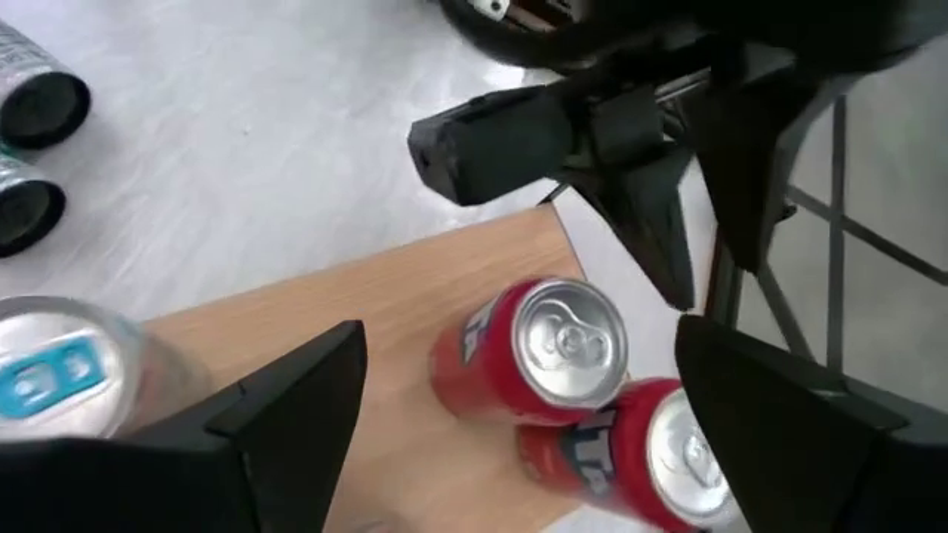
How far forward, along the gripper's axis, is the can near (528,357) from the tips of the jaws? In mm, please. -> Still 74 mm.
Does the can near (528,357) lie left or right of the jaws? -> That's right.
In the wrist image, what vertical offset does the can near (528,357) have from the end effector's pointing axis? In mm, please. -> Move 48 mm down.
